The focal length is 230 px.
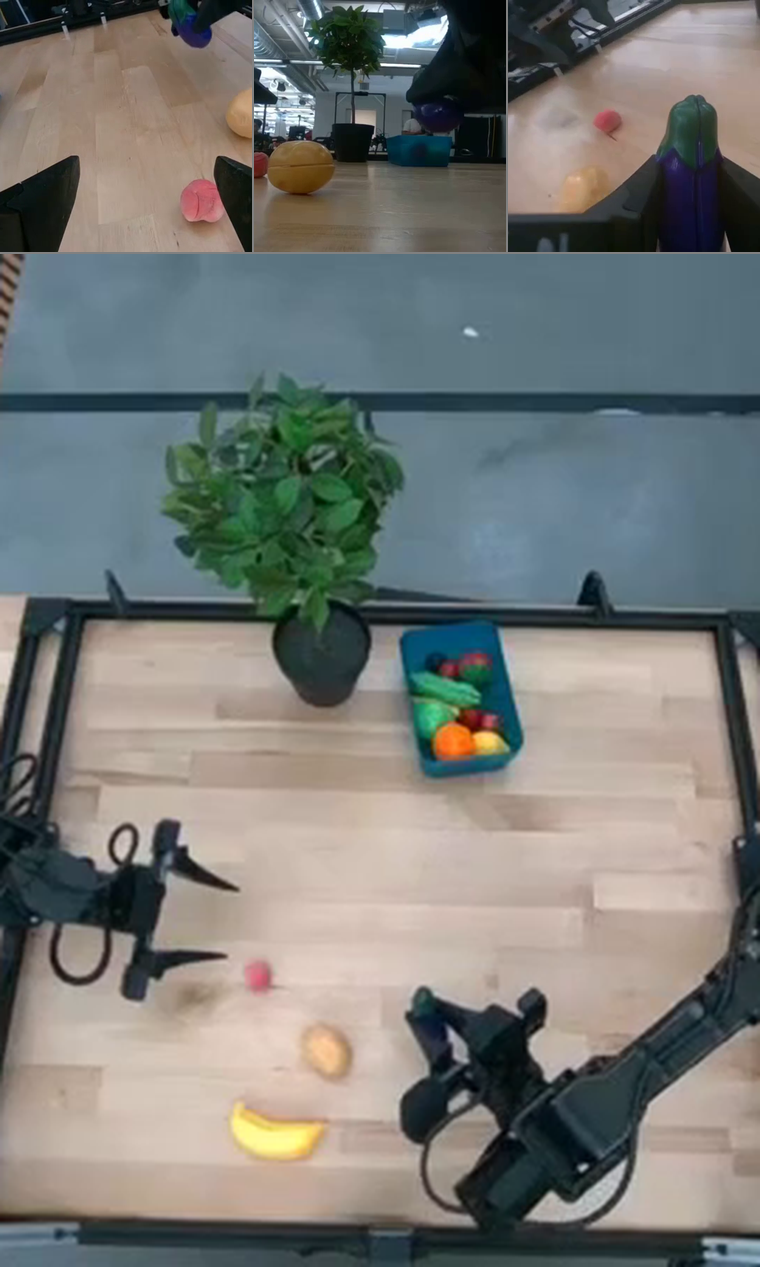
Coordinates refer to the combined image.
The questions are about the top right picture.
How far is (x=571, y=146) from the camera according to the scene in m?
0.304

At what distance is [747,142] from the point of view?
0.691 ft

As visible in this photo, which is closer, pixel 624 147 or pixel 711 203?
pixel 711 203

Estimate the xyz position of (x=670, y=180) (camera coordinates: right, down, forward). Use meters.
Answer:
(0.014, 0.021, 0.087)

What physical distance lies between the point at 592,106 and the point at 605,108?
28 mm

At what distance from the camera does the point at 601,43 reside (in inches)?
22.17

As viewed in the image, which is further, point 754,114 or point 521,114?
point 521,114

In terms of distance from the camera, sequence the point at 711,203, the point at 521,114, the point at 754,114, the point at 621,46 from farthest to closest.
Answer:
the point at 621,46 → the point at 521,114 → the point at 754,114 → the point at 711,203

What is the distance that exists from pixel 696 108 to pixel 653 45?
427 millimetres

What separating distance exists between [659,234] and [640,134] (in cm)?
19.0

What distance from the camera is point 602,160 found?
0.860 ft

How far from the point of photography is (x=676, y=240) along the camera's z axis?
8.3 centimetres

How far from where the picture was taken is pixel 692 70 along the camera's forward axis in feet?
1.134

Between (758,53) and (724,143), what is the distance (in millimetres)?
191

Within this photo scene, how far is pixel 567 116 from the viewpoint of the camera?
1.209 ft

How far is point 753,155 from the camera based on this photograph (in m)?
0.198

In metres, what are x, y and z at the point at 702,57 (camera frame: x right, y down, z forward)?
(0.115, -0.117, 0.369)

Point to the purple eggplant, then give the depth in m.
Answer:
[690,174], 0.083 m
